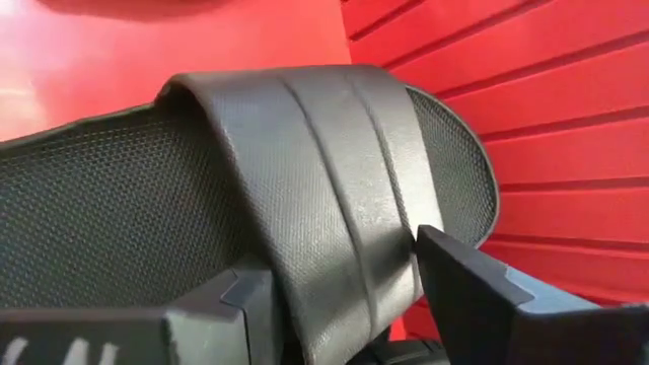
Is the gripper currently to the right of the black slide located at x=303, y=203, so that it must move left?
yes
